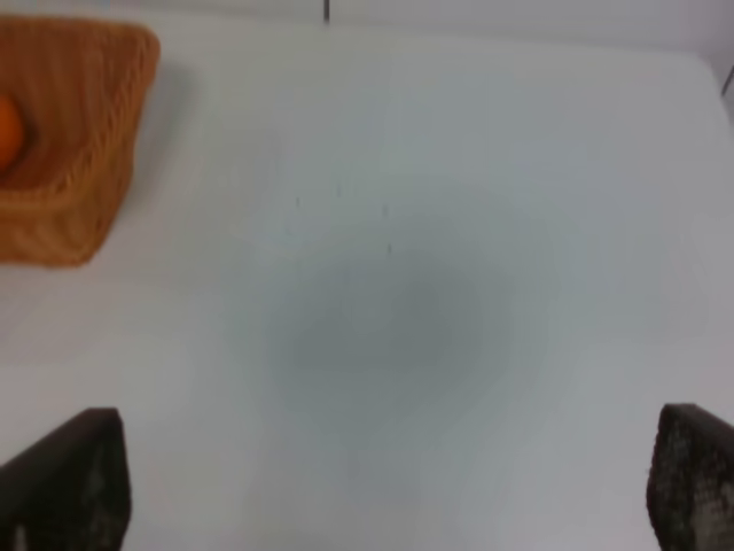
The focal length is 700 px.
<question>Find an orange. Give the pixel, then the depth in inches.</question>
<answer>(8, 131), 20.4 inches</answer>
